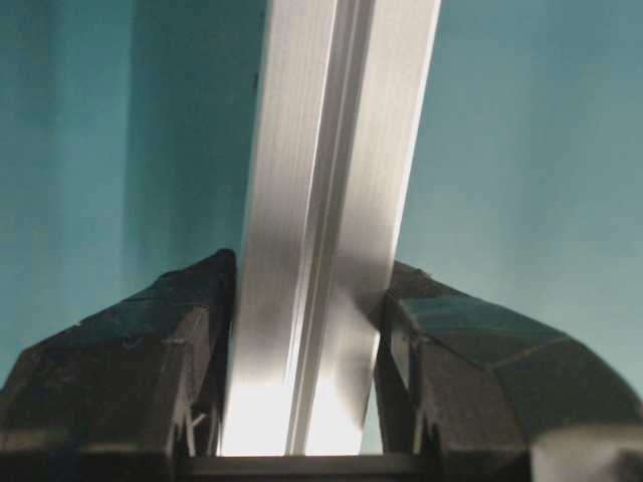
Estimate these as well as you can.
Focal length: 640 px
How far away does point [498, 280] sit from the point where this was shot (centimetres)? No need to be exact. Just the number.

26

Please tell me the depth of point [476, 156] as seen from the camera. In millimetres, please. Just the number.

243

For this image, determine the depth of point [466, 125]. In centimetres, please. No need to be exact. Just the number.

24

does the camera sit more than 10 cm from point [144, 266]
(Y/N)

Y

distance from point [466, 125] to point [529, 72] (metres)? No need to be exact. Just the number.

0.03

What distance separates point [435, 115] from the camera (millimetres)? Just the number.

237

